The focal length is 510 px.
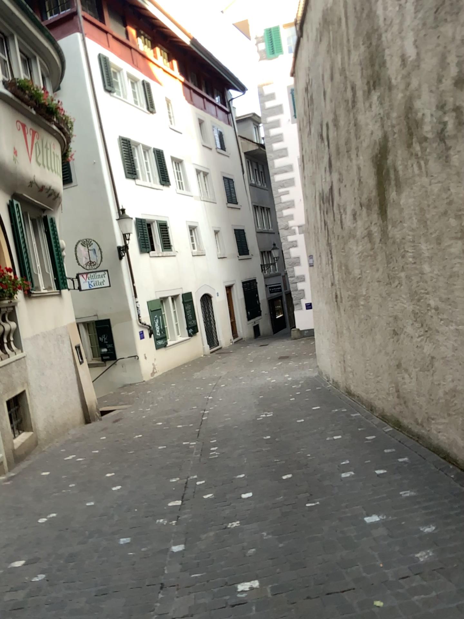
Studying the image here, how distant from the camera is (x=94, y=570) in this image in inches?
129

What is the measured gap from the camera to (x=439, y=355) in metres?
4.09

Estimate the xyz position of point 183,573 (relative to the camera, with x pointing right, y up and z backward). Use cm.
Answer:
(-28, -159, -302)

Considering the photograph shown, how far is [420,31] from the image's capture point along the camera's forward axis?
11.9 ft

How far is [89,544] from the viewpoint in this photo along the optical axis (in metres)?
3.73

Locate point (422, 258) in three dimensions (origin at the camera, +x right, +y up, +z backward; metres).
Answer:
(1.55, 0.35, -4.13)

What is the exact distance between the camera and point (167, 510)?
424cm

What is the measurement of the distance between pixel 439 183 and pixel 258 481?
2.88m

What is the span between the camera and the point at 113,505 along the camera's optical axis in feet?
15.0

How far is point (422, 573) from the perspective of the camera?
2.55 metres

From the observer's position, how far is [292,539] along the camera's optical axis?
3.22 m

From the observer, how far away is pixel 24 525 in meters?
4.35

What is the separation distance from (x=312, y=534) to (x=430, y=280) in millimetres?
2147

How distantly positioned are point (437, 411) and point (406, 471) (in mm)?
563

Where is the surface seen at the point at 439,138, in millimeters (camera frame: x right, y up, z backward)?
(1418, 1119, -3477)
